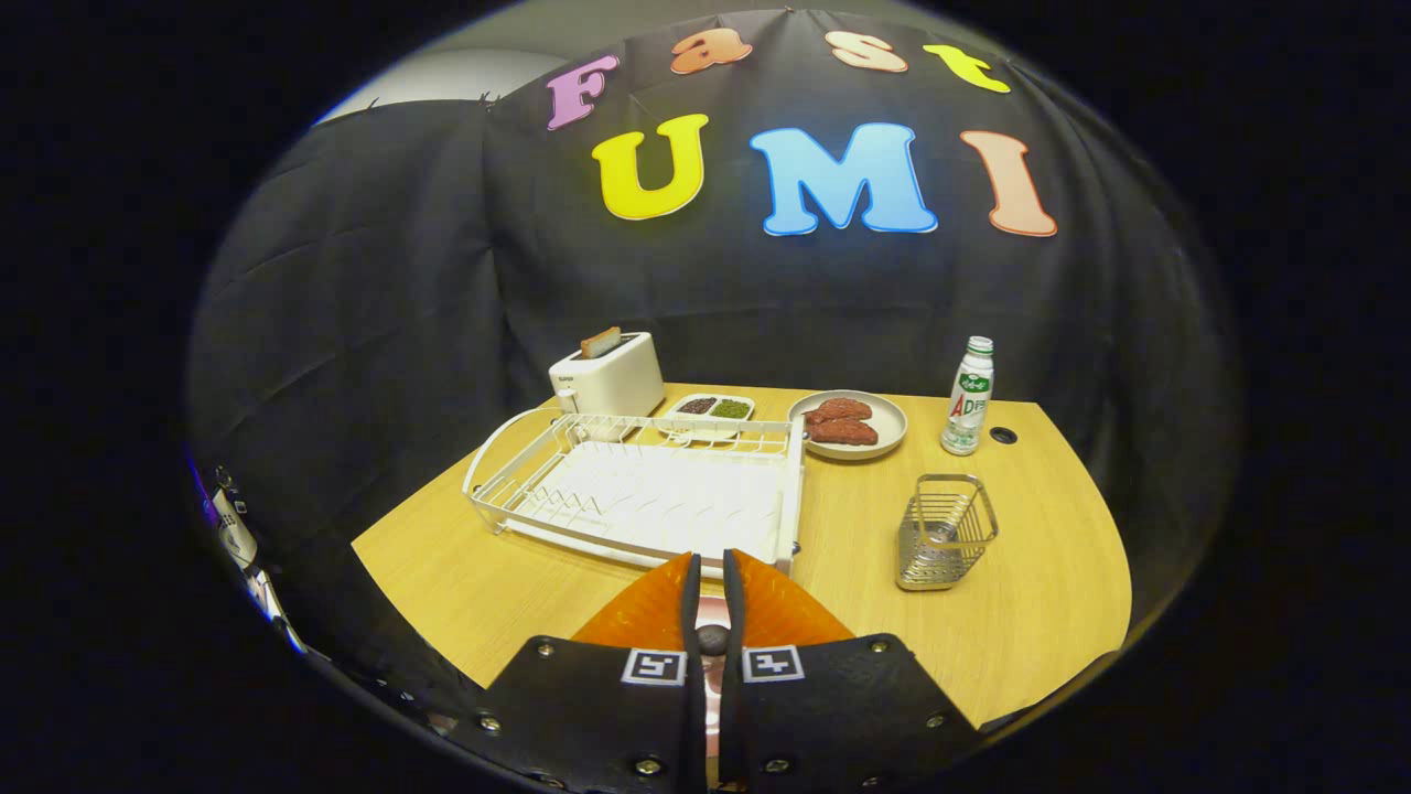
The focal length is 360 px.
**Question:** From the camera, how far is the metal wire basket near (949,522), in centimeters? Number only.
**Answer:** 34.2

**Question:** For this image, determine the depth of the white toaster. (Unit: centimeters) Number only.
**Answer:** 61.9

